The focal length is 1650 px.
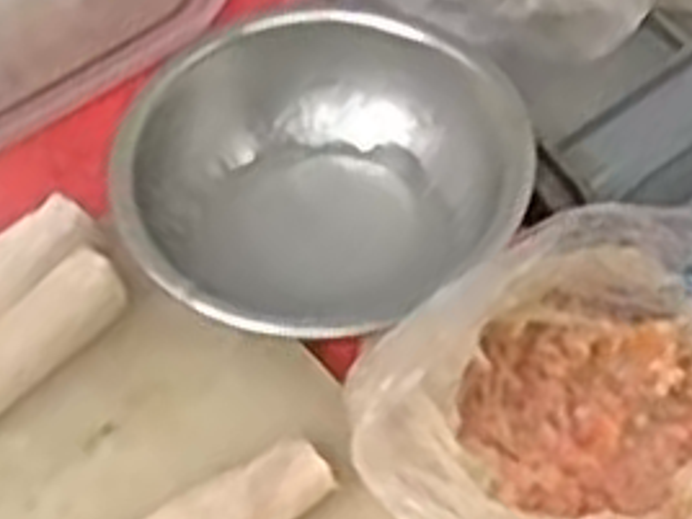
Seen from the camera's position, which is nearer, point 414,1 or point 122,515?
point 122,515

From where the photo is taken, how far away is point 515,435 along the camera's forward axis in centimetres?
59.3

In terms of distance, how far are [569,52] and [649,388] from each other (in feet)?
0.638

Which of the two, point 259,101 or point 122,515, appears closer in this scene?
point 122,515

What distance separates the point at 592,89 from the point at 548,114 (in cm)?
2.5

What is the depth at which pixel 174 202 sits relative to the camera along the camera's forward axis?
658mm

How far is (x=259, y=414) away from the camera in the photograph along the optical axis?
2.048 ft

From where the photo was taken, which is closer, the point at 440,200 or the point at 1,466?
the point at 1,466

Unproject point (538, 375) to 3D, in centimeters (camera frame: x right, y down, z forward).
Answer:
(7.1, 4.3, 61.0)

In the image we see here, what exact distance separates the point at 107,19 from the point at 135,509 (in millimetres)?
213

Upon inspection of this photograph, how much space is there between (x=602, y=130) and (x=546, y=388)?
0.189 metres

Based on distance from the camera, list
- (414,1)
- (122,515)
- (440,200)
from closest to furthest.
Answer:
(122,515), (440,200), (414,1)

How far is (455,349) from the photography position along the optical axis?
1.849 feet

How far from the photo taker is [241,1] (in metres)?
0.769

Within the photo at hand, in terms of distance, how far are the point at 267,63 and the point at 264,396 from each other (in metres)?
0.139

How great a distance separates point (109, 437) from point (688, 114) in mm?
323

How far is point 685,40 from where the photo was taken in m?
0.785

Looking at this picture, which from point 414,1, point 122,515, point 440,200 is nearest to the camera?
point 122,515

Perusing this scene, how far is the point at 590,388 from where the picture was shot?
613 mm

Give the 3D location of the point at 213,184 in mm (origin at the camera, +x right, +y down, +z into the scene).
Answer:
(-54, -30, 669)

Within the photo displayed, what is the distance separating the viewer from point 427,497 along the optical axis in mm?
529

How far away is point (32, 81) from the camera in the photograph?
696mm

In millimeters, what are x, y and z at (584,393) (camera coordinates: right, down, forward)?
(89, 50, 612)
